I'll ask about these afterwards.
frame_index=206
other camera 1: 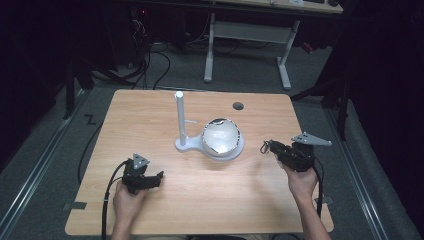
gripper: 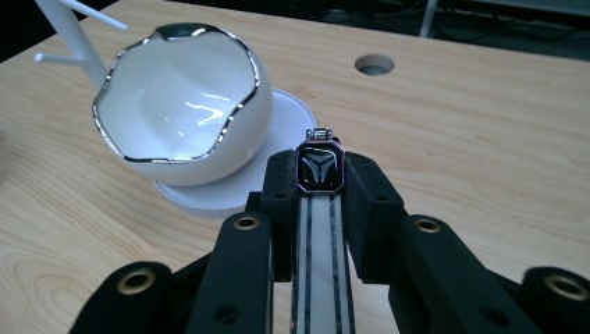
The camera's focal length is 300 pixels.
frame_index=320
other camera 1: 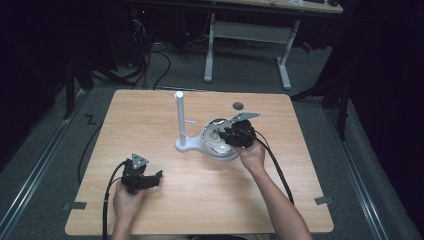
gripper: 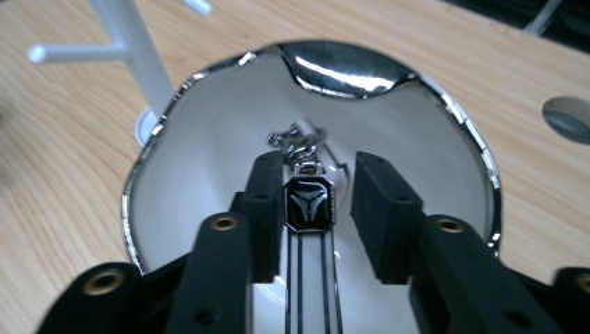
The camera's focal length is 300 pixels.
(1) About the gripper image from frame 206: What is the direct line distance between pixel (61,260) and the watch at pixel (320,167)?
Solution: 25.6 cm.
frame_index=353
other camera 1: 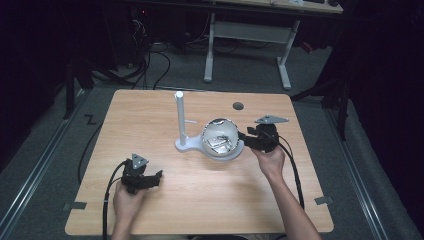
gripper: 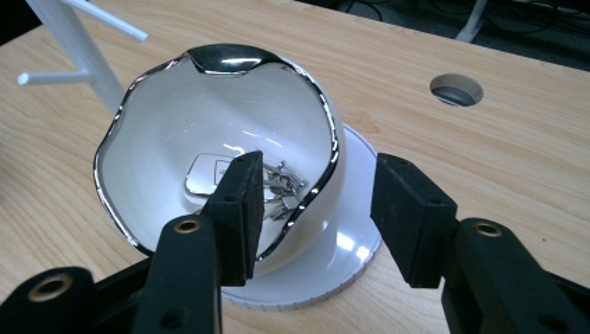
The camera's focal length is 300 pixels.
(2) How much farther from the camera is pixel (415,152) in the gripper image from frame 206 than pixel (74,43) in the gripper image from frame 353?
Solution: 9.1 cm.
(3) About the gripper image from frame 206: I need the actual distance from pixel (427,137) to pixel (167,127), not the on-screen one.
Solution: 24.9 cm.
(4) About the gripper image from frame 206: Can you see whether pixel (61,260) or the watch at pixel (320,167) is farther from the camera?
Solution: Pixel (61,260).
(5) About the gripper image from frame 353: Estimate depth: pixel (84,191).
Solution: 25.7 cm.
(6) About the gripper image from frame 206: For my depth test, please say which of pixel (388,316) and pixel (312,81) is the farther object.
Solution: Pixel (312,81).
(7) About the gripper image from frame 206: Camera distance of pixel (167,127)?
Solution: 27.8 cm.
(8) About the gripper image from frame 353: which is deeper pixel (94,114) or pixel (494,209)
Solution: Pixel (94,114).
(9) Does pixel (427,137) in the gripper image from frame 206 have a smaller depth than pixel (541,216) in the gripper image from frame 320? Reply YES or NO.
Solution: NO.
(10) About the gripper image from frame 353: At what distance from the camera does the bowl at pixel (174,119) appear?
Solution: 19.8 cm.
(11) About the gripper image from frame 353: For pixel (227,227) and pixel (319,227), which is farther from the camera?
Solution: Pixel (319,227).
